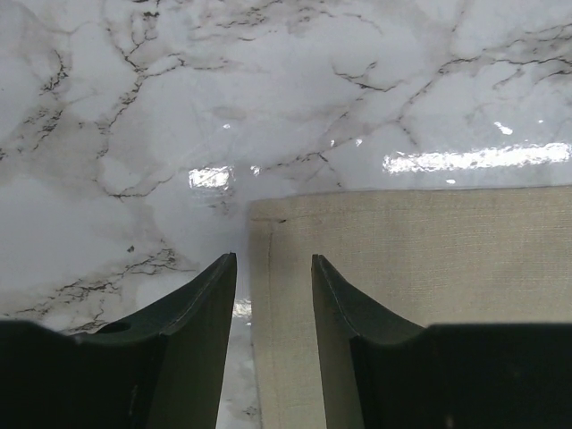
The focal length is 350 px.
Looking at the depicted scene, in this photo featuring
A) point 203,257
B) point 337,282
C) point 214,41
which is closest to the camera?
point 337,282

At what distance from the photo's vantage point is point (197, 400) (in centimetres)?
8.6

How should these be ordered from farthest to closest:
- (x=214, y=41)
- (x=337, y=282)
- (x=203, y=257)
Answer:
(x=203, y=257) > (x=214, y=41) > (x=337, y=282)

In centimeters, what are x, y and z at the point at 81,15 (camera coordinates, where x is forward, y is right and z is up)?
(15.7, -9.4, 9.2)

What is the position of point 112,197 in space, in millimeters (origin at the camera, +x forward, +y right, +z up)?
(173, -88, 11)

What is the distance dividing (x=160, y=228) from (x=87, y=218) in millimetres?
37

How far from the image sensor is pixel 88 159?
6.67 inches

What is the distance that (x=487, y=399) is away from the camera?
2.9 centimetres

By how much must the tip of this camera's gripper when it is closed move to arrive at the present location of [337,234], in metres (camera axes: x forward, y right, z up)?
(0.029, 0.031, 0.011)

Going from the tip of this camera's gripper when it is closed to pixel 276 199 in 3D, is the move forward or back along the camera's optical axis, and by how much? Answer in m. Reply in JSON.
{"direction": "forward", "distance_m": 0.025}

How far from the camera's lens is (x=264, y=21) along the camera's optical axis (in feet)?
0.520

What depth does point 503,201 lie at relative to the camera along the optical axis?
17.6 centimetres

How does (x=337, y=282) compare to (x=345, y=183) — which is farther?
(x=345, y=183)

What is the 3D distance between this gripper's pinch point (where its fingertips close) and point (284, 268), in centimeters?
3.4

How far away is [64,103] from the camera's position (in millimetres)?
164

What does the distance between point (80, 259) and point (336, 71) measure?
15.9cm

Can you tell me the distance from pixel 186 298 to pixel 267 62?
0.385 feet

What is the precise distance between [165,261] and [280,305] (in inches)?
2.51

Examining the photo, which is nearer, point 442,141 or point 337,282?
point 337,282

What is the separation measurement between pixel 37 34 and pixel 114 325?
156mm

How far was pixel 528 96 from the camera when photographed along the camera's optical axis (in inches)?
6.55

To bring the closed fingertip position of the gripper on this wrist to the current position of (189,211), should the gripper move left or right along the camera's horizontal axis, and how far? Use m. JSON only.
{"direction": "left", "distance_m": 0.043}

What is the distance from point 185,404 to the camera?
0.076 m

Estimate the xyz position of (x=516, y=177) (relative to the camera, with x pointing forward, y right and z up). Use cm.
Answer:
(17.4, 11.4, 2.1)

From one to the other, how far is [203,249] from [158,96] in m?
0.077

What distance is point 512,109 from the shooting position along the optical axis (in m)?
0.167

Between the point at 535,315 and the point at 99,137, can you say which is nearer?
the point at 99,137
